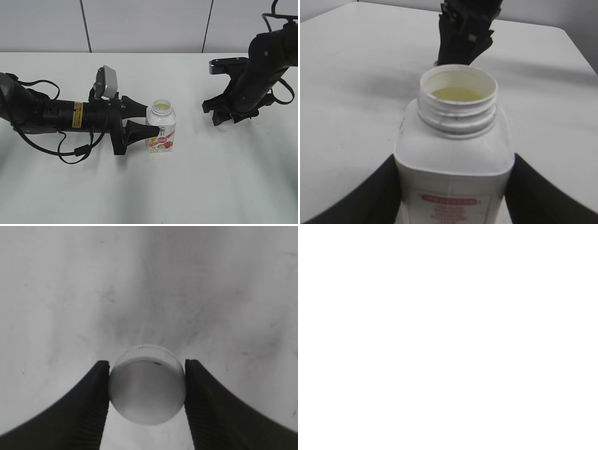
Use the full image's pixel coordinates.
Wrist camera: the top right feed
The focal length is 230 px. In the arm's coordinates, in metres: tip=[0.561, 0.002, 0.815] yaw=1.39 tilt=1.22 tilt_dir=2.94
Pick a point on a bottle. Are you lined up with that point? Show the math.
Bottle: pixel (453, 154)
Where the gripper would land if it went straight down: (454, 172)
Offset right in the picture: about -0.002 m
Offset up in the picture: about -0.008 m, ignoring height (the point only appears above the landing spot because of the viewpoint)
Picture right, in the arm's axes = (cos(yaw), sin(yaw)) = (cos(1.39), sin(1.39)) = (0.180, 0.984)
Picture up, in the arm's axes = (-sin(yaw), cos(yaw)) = (-0.984, 0.180)
Move = offset right * picture right + offset up * picture up = -0.002 * (0.180, 0.984) + (-0.008) * (-0.984, 0.180) = (0.008, -0.003) m
Target = tip + move = (0.561, 0.002) + (0.008, -0.003) = (0.569, -0.001) m
Length of the move = sqrt(0.008^2 + (-0.003)^2) = 0.009 m
Lined up (within 0.02 m)? 0.009 < 0.02, so yes
